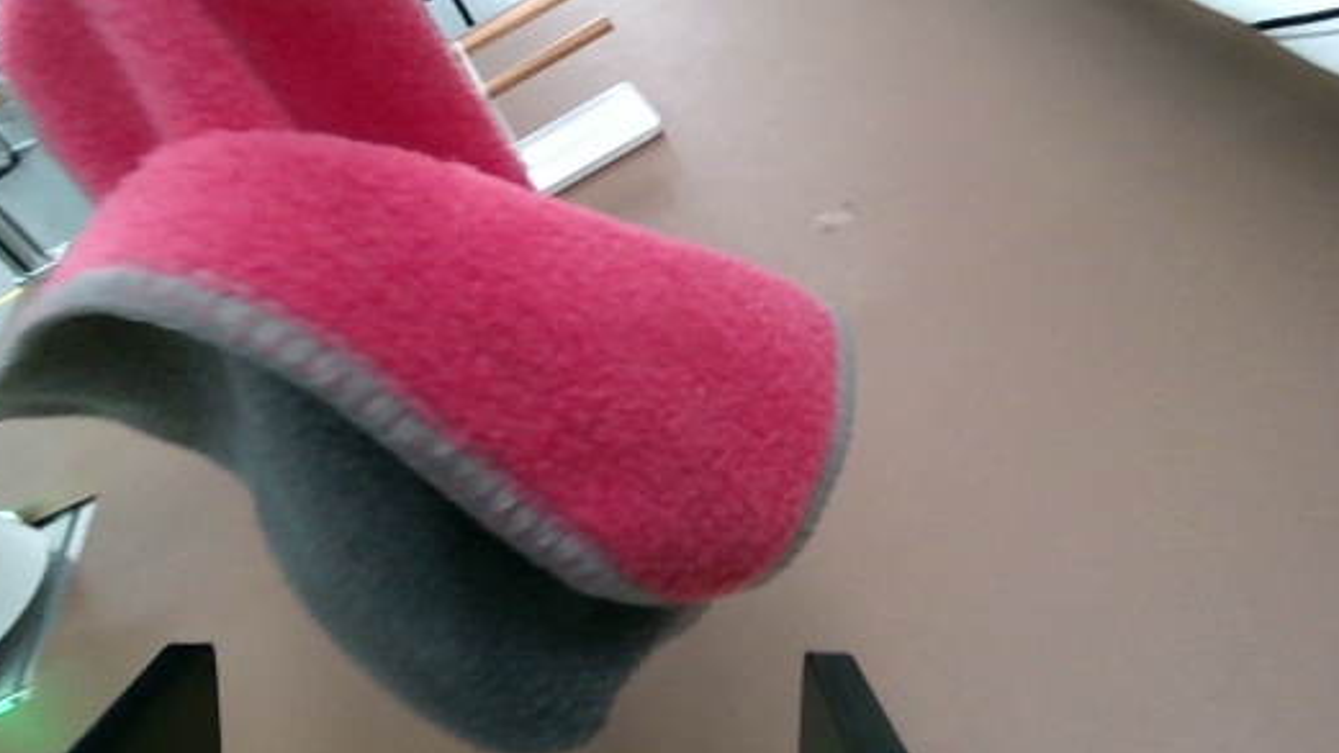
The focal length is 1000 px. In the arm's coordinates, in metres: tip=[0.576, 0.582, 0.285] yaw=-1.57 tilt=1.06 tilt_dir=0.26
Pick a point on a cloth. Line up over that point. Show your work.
Cloth: at (451, 361)
Going straight down, the gripper lands at: (519, 671)
Error right in the image ≈ 0.025 m (measured in the arm's xy plane; from this camera angle, the point appears left of the landing spot)
Error up in the image ≈ -0.001 m
Image right, in the arm's axes = (cos(yaw), sin(yaw)) = (cos(-1.57), sin(-1.57)) = (0.001, -1.000)
Image up, in the arm's axes = (-sin(yaw), cos(yaw)) = (1.000, 0.001)
Move = error right * image right + error up * image up = 0.025 * (0.001, -1.000) + (-0.001) * (1.000, 0.001) = (-0.001, -0.025) m
Goal = tip + move = (0.576, 0.582) + (-0.001, -0.025) = (0.575, 0.557) m
Distance to move = sqrt((-0.001)^2 + (-0.025)^2) = 0.025 m
Already lined up (within 0.02 m)? 0.025 >= 0.02, so no
